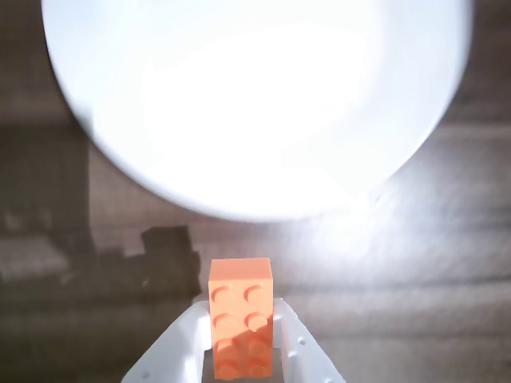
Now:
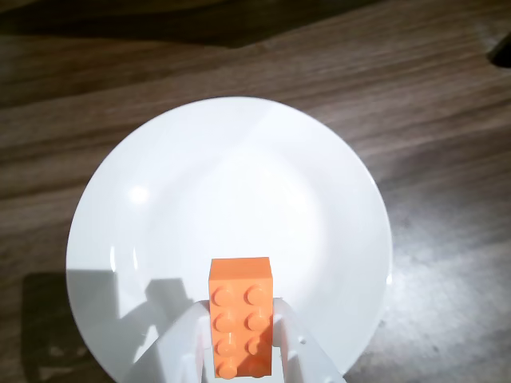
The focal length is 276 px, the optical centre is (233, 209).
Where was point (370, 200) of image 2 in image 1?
[430, 43]
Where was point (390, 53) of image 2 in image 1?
out of view
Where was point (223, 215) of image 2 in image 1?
[250, 24]
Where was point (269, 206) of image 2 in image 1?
[308, 28]
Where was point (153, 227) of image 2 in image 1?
[159, 13]
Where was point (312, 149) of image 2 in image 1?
out of view
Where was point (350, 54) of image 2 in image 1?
out of view
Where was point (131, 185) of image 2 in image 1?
out of view
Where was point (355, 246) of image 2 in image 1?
[397, 92]
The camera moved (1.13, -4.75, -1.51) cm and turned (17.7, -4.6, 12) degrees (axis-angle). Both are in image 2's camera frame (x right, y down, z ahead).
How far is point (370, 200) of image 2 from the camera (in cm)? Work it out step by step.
Match in image 1: (430, 43)
Lens distortion: small
Corrected for the turn = (430, 43) rotated by (-17.7, 4.6, -12) degrees = (406, 104)
Disparity in y = 104 − 200 = -96 px
Pixels from centre = 104 − 209 = -105 px
Depth = (focal length × move down − pixels from centre × move ahead) / disparity = (276 × (-4.75) − (-105) × (-1.51)) / (-96) = (-1311 − 158.55) / (-96) = -1469.55 / (-96) = 15.3 cm
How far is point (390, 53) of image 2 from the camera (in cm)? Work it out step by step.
Match in image 1: out of view, so can't triangulate
Depth by eye ≈ 20.8 cm
